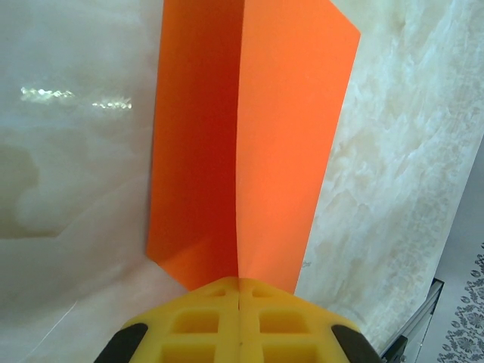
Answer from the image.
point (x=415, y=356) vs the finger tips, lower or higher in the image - lower
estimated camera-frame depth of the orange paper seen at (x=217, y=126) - 90 millimeters
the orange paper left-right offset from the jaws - 7 millimeters to the left
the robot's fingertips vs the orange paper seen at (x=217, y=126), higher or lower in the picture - lower
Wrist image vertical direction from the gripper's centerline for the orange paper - up
